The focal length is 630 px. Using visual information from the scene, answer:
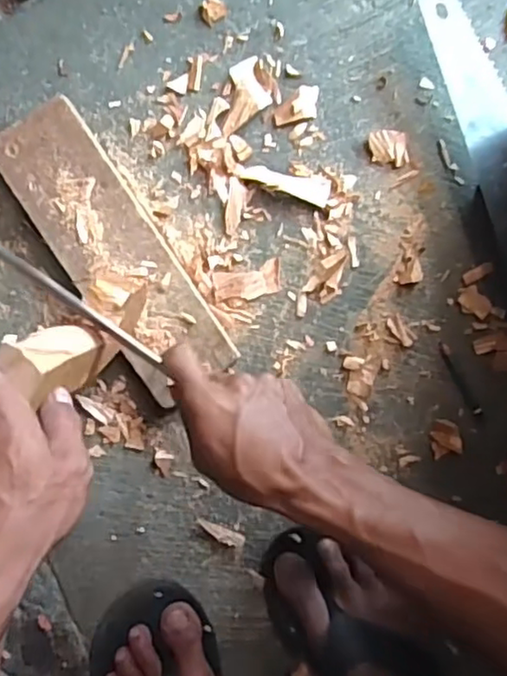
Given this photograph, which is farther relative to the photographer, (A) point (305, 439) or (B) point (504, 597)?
(A) point (305, 439)

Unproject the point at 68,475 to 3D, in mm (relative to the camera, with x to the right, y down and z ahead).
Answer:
(-105, 79, 370)

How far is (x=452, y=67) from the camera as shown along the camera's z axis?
0.522 meters

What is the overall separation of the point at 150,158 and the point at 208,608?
0.404m

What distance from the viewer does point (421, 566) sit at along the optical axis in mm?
368

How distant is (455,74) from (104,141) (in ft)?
1.020

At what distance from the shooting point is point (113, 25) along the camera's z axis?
0.565 meters

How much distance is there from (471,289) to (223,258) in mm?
224

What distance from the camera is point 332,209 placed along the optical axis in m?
0.562

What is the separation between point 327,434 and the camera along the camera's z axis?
0.431 metres

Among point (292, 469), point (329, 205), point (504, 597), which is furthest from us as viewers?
point (329, 205)

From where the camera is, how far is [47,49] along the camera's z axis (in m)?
0.567

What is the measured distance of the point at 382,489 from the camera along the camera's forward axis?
1.310ft

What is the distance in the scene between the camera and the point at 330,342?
0.567m

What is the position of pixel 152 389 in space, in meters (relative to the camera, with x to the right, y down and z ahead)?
(-0.086, 0.044, 0.549)

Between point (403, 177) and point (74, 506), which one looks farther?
point (403, 177)

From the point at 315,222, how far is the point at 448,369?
0.178 meters

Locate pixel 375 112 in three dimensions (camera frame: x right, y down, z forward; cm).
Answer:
(11.0, -20.3, 56.2)

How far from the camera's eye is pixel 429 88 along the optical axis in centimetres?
55.9

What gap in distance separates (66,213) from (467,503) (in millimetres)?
436

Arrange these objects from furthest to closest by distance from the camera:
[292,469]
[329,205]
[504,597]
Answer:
1. [329,205]
2. [292,469]
3. [504,597]

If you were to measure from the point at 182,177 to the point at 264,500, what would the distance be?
0.987 ft
